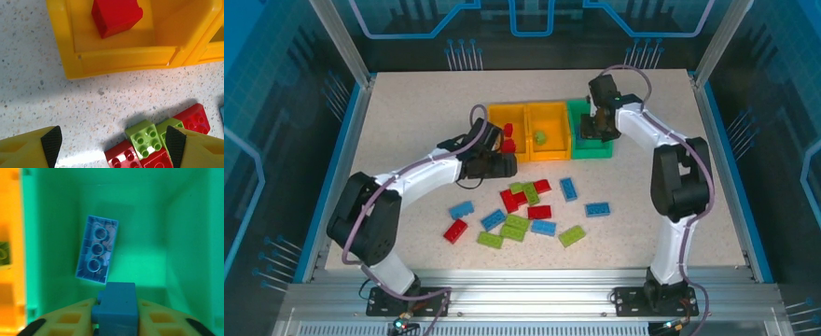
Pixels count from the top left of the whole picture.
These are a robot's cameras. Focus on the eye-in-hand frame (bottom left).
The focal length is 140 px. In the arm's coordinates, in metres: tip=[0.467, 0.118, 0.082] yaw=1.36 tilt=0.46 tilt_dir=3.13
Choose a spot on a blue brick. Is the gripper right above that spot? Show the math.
Blue brick: at (117, 302)
Going straight down, the gripper lands at: (114, 304)
Gap right in the image ≈ 0.003 m
Gap up in the image ≈ 0.008 m
Image right, in the arm's axes = (cos(yaw), sin(yaw)) = (cos(1.36), sin(1.36)) = (0.209, 0.978)
Image up, in the arm's axes = (-sin(yaw), cos(yaw)) = (-0.978, 0.209)
Move = gap right × image right + gap up × image up = 0.003 × (0.209, 0.978) + 0.008 × (-0.978, 0.209) = (-0.007, 0.005) m
Target = tip + move = (0.467, 0.118) + (-0.007, 0.005) = (0.460, 0.123) m
Length of the move = √((-0.007)² + 0.005²) = 0.009 m
Lined up (within 0.02 m)? 0.009 < 0.02, so yes
